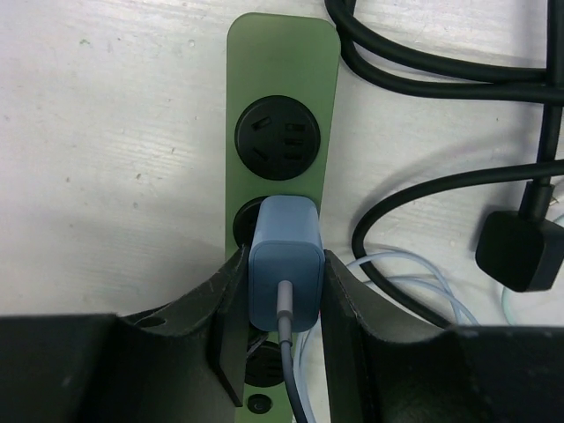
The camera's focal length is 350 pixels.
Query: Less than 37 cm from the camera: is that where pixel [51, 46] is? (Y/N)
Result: Y
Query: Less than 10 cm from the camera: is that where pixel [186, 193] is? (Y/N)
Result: N
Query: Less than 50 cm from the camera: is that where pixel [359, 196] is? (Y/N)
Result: Y
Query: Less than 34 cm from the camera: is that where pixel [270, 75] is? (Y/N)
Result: Y
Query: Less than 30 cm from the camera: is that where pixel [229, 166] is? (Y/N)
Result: Y
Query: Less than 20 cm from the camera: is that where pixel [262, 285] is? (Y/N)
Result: Y
